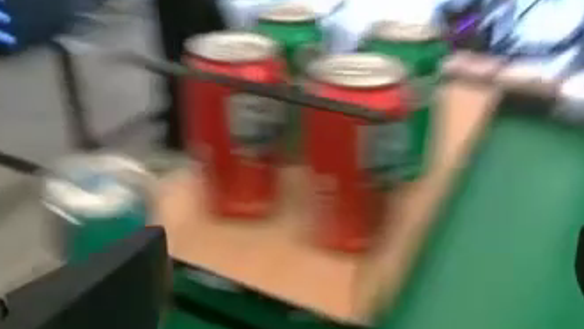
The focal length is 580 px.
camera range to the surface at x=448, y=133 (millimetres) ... 557
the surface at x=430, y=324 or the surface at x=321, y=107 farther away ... surface at x=430, y=324
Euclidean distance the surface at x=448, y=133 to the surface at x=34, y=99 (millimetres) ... 2352
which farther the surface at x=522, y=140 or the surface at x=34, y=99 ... surface at x=34, y=99
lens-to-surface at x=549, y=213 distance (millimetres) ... 527
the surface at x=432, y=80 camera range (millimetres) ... 408
